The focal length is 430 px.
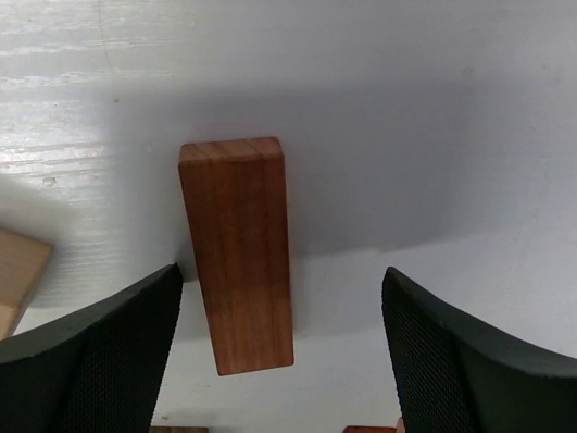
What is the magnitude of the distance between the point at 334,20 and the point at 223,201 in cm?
5.9

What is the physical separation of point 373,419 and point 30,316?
6.48 inches

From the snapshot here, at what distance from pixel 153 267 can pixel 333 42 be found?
94mm

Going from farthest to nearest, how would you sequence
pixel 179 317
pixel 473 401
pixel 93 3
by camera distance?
pixel 179 317
pixel 93 3
pixel 473 401

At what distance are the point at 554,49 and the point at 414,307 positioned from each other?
0.09 m

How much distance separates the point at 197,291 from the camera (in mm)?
157

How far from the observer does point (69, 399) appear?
0.259 ft

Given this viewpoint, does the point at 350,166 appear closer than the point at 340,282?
Yes

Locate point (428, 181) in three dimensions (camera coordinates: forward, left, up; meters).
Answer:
(0.146, -0.049, 0.012)

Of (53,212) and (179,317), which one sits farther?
(179,317)

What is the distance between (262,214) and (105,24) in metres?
0.07

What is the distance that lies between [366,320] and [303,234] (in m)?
0.05

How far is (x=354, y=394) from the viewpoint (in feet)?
0.66

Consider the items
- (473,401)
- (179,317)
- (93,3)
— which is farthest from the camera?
(179,317)

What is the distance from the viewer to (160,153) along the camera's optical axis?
0.422 feet

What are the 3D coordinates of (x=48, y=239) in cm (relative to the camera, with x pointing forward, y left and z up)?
(13.8, 7.8, -0.8)

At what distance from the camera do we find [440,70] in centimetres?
12.7

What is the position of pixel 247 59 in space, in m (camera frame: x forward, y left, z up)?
(0.118, 0.011, 0.043)

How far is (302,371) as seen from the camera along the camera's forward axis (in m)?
0.19

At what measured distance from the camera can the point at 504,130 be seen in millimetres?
140

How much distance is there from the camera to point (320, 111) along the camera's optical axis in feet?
0.42

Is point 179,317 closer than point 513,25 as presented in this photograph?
No

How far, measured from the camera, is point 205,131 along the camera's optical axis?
0.417 feet
